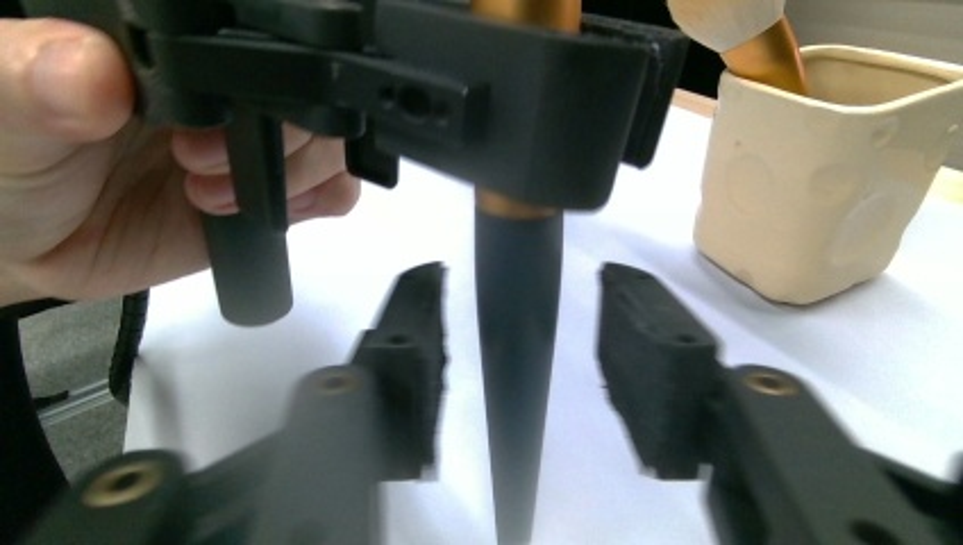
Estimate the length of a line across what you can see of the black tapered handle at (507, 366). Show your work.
Actual size ≈ 1.2 cm
Edge pixels: (482, 366), (550, 366)
Size in pixels = 550 − 482 = 68 px
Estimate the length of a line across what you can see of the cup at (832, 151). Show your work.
Actual size ≈ 13.4 cm
Edge pixels: (805, 304), (851, 49)
Size in pixels = √((851 − 805)² + (304 − 49)²) = 259 px
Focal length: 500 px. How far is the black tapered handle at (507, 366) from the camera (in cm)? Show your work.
Distance = focal length × actual size ÷ size in pixels = 500 × 1.2 ÷ 68 = 8.8 cm
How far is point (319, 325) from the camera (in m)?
0.291
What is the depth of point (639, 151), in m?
0.090
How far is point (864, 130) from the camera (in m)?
0.197
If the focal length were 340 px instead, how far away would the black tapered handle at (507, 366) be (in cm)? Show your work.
Distance = focal length × actual size ÷ size in pixels = 340 × 1.2 ÷ 68 = 6.0 cm
